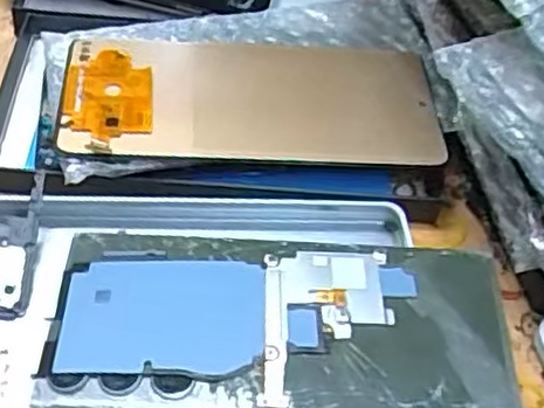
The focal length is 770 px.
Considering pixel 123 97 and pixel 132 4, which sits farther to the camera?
pixel 132 4

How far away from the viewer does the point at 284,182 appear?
0.31 metres

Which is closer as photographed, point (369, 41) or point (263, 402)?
point (263, 402)

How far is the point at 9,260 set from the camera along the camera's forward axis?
278 mm

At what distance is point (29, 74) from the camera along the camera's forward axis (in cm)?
36.6

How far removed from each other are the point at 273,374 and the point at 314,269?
1.86 inches

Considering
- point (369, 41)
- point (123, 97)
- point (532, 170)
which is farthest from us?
point (369, 41)

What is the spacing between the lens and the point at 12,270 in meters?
0.28

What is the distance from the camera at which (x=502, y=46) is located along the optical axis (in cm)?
27.8

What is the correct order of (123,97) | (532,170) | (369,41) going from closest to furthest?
(532,170), (123,97), (369,41)

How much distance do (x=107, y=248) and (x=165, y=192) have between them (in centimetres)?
3.2

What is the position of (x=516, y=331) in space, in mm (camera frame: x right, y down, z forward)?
(91, 47, 296)

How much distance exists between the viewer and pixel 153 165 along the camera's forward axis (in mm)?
303

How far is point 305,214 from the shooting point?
0.32 meters

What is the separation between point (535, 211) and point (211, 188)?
4.71 inches

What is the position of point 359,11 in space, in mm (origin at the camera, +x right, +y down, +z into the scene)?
(42, -93, 372)

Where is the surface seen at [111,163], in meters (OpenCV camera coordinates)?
(-0.063, -0.016, 0.299)

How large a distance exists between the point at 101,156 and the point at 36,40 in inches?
4.08

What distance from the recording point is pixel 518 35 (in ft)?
0.91

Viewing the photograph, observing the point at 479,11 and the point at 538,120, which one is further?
the point at 479,11

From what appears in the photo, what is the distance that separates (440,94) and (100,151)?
0.15 meters

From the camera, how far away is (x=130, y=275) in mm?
287

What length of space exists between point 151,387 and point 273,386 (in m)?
0.04
